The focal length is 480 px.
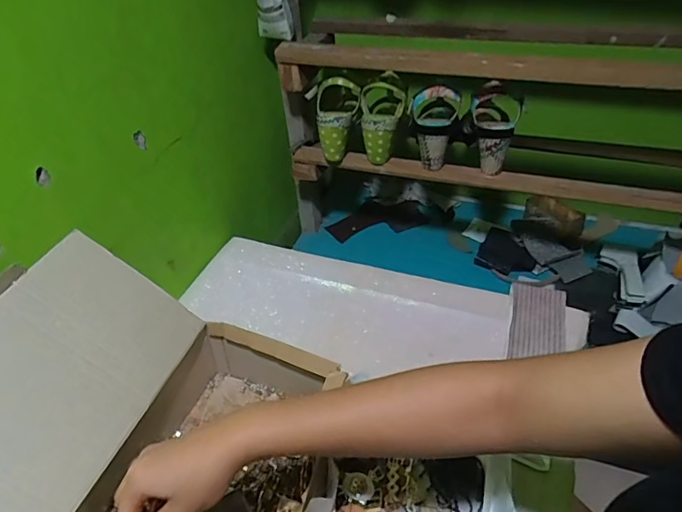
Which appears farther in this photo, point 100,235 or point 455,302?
point 455,302

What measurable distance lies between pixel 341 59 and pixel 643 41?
0.487m

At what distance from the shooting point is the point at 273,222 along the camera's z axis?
1066mm

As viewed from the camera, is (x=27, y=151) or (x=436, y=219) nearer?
(x=27, y=151)

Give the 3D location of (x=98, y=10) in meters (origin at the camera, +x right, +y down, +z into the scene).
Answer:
(-0.278, -0.282, 0.546)

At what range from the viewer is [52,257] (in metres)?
0.530

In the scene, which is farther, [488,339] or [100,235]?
[488,339]

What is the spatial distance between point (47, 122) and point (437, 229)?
80.1cm

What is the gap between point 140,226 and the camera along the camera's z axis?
0.672m

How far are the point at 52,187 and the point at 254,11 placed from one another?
462 mm

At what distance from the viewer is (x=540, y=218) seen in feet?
3.491

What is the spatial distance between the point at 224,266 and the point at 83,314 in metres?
0.322

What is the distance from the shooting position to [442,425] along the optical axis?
350mm

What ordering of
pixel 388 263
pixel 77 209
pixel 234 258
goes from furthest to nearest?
pixel 388 263
pixel 234 258
pixel 77 209

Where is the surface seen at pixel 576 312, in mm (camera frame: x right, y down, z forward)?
(360, 86, 726)

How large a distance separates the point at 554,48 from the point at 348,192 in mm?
586

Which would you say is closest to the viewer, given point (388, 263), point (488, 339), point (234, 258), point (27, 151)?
point (27, 151)

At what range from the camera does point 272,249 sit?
2.806ft

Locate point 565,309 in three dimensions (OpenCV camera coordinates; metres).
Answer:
(0.341, 0.082, 0.723)

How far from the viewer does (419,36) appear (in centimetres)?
86.2

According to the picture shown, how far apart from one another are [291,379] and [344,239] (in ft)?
1.786

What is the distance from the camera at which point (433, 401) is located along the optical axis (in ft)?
1.166

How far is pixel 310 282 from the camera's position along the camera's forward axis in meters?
0.799
